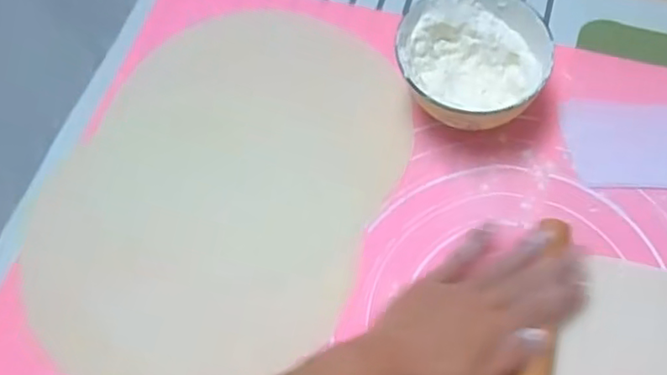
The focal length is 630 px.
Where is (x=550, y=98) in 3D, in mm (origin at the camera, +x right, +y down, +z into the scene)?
(182, -75, 505)

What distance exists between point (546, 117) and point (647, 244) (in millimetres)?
132

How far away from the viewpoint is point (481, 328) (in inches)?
14.81

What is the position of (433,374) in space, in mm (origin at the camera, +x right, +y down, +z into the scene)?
(60, 110, 357)

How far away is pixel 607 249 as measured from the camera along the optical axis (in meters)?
0.441

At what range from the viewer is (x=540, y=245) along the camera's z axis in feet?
1.358

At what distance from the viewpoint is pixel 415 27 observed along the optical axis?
1.630 feet

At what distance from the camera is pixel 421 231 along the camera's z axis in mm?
471

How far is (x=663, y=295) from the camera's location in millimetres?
419

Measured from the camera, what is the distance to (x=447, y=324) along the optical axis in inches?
14.90

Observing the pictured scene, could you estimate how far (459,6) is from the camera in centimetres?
49.8

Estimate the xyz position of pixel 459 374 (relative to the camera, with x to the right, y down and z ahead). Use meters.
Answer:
(0.076, 0.112, 0.361)

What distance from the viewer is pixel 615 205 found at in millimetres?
455
